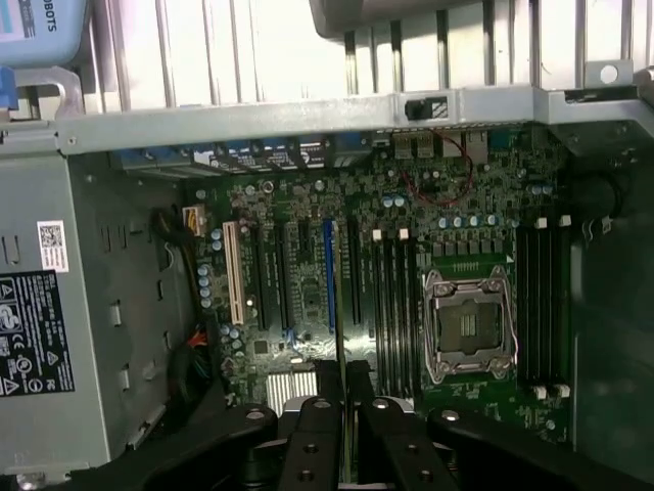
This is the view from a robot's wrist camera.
The range offset of the CPU socket at pixel [469, 325] beyond the spot at [165, 304] is 5.5cm.
The range offset of the spot at [206, 94] beyond the spot at [629, 367] is 5.8cm.
The range offset of the spot at [577, 376] beyond the spot at [505, 442] is 26.3cm.
